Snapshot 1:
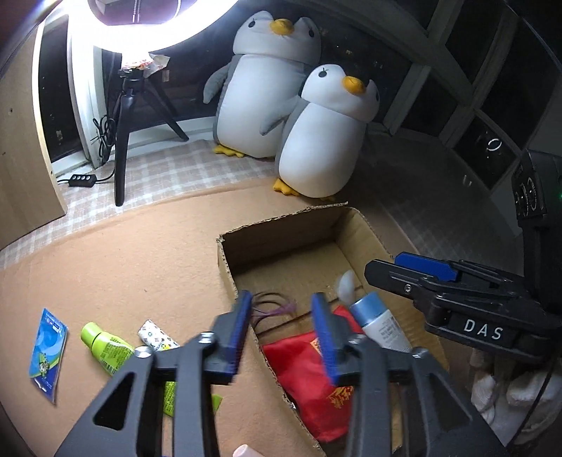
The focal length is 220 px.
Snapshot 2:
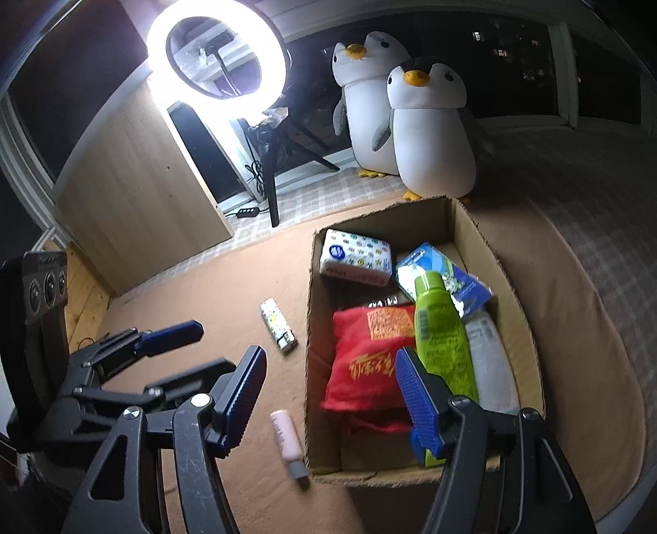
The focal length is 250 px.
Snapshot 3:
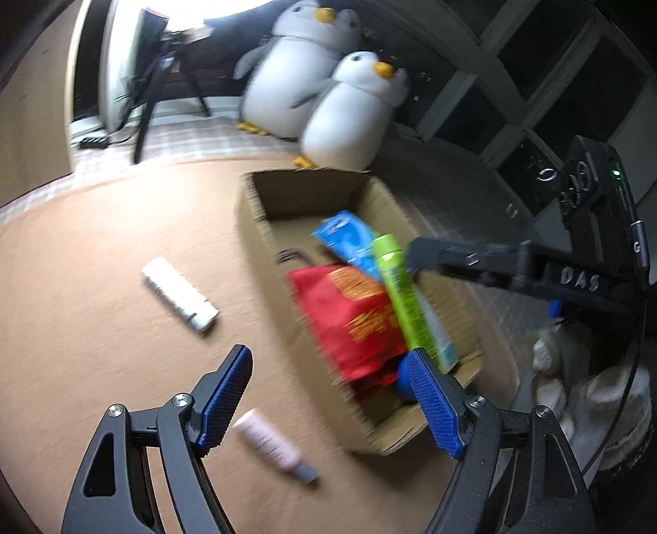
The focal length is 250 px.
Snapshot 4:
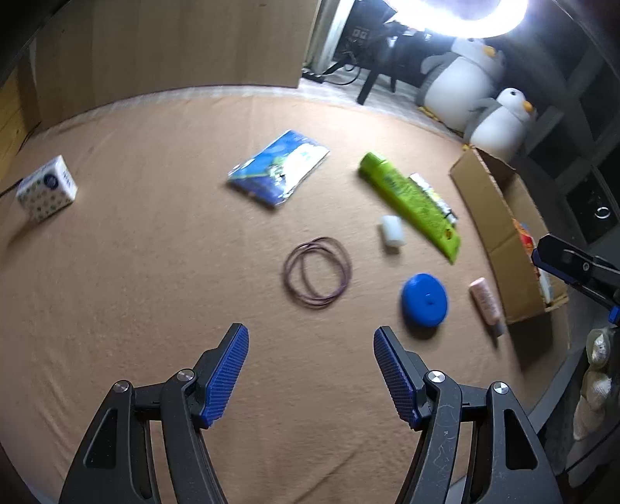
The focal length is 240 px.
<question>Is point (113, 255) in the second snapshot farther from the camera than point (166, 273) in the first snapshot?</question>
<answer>yes</answer>
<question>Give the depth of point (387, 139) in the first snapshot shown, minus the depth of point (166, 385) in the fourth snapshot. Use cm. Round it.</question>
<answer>57 cm</answer>
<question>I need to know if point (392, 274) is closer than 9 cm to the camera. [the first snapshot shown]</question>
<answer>no</answer>
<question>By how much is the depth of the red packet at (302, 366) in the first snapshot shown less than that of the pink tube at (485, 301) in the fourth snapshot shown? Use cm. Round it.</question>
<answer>5 cm</answer>
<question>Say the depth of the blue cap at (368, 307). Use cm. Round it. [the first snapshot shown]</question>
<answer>22 cm</answer>
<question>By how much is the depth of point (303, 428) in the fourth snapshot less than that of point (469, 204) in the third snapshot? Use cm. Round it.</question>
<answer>48 cm</answer>
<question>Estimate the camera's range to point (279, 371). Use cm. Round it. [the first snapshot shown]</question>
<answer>17 cm</answer>
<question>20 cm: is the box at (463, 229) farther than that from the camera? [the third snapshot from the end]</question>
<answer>yes</answer>
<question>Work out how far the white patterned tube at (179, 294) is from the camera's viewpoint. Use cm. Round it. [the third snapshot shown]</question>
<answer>20 cm</answer>
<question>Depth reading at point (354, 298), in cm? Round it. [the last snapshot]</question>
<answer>19 cm</answer>
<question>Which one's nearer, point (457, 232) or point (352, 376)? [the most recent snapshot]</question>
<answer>point (352, 376)</answer>
